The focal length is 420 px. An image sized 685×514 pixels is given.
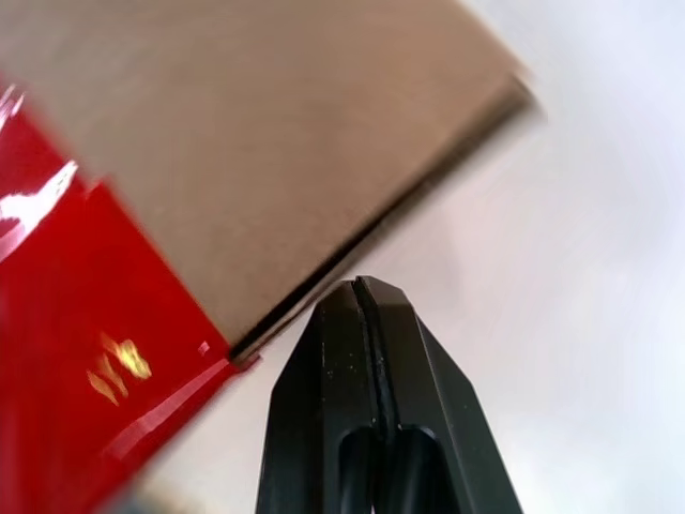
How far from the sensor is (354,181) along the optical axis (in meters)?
0.08

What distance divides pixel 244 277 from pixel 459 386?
0.152ft

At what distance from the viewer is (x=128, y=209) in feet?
0.31

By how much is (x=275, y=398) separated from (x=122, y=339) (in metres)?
0.05

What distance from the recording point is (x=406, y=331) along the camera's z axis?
0.07 m

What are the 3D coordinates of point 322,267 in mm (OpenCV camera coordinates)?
(-3, 2, 82)

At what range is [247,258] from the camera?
87 millimetres

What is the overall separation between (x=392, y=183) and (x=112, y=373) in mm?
73

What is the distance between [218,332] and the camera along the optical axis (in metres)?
0.09

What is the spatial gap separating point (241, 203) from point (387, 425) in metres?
0.05

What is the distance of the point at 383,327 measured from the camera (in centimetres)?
7.1

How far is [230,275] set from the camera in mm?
88

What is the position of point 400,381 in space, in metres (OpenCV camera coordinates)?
(0.010, 0.019, 0.063)

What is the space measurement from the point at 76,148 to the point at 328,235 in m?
0.07

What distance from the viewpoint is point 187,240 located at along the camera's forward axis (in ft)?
0.30

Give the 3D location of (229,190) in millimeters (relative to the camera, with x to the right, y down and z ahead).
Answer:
(-22, -14, 89)

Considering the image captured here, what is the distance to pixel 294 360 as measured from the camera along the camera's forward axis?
7.0 centimetres
